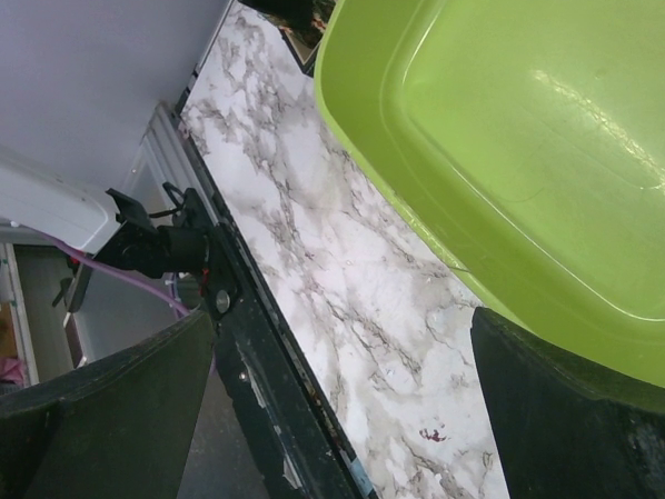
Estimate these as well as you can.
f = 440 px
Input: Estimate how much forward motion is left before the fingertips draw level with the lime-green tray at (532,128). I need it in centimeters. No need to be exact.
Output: ~19 cm.
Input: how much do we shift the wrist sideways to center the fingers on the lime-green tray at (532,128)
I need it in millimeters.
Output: Right 133 mm.
